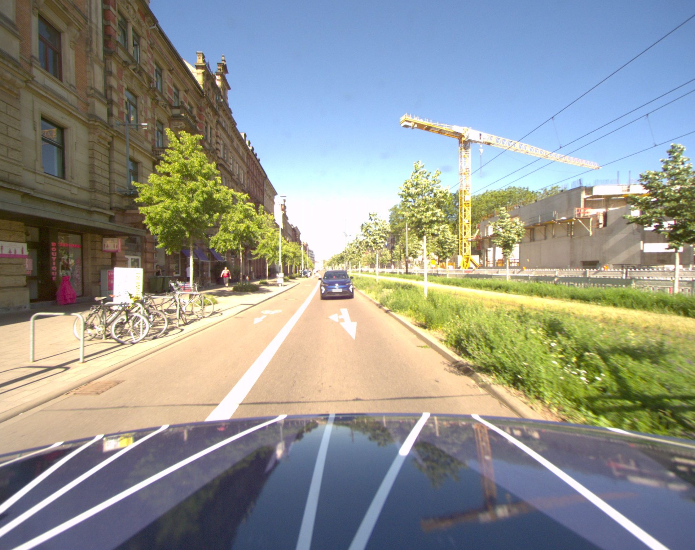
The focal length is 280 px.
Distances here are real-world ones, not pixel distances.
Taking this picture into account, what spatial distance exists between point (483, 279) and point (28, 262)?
29794 millimetres

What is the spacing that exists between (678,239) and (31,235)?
25.6 metres

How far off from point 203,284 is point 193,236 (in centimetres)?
1301

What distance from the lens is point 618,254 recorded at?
1169 inches

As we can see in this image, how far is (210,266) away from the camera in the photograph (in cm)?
2594

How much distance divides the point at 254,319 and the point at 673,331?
39.2ft

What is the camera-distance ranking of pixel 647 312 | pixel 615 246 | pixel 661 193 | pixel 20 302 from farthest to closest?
pixel 615 246
pixel 661 193
pixel 647 312
pixel 20 302

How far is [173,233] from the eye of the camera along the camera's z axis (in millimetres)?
11940

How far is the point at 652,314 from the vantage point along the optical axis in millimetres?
10729

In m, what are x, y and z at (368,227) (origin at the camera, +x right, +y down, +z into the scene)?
(1.40, -3.45, 20.48)

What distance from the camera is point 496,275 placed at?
81.1 feet

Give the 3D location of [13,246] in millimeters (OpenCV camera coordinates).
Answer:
(-11388, -965, 8800)

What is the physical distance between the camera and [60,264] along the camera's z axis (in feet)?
37.6

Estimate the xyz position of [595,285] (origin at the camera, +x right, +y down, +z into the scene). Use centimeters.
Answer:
(1359, 58, 1621)

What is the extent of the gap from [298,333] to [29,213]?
8.90 meters

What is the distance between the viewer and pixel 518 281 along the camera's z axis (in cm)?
2216

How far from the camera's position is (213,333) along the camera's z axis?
7.71 meters

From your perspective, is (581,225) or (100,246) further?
(581,225)

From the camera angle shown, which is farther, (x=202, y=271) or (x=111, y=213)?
(x=202, y=271)

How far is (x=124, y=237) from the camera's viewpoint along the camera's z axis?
12.6m

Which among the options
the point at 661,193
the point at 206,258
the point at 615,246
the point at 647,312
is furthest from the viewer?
the point at 615,246

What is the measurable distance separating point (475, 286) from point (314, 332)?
18.8m

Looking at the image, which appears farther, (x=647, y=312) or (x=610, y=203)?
(x=610, y=203)
